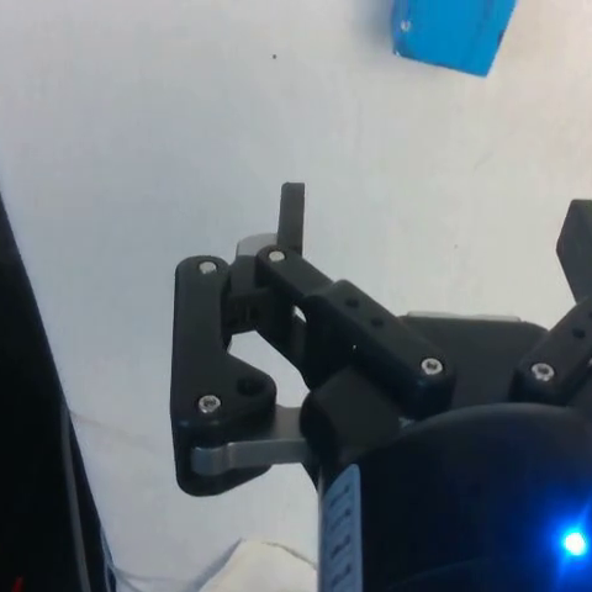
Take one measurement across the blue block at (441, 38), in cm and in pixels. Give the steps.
Actual size ≈ 5.3 cm
Edges: (392, 38), (502, 38)
Size in the image = 502 - 392 = 110 px
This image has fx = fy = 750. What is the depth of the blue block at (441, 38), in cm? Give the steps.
Depth = focal length × actual size / size in the image = 750 × 5.3 / 110 = 36.1 cm
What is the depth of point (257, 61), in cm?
42.3
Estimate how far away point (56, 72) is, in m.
0.43
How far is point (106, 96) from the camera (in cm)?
44.1
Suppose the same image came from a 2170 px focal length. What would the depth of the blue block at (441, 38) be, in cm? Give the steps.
Depth = focal length × actual size / size in the image = 2170 × 5.3 / 110 = 104.6 cm
